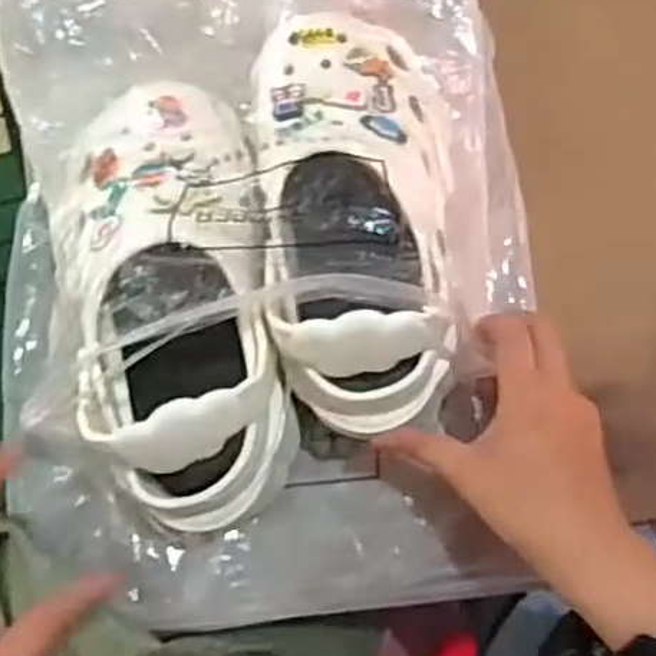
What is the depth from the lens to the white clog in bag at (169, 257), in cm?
46.0
